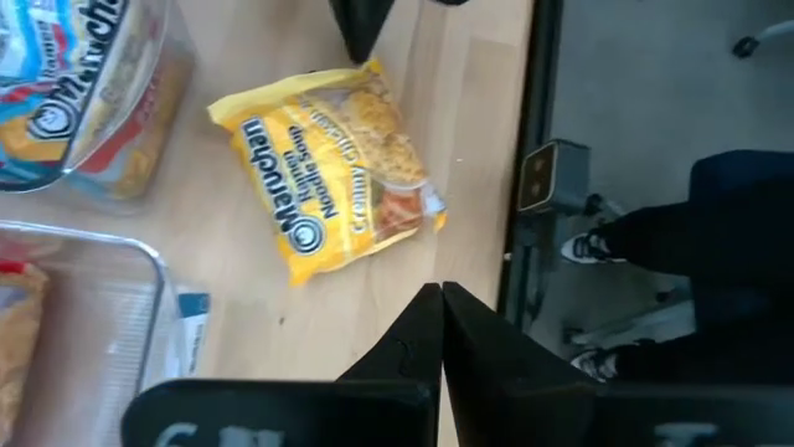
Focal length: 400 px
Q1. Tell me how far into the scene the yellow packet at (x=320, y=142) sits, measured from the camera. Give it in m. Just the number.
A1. 0.249

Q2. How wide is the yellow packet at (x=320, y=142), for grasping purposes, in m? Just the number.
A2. 0.101

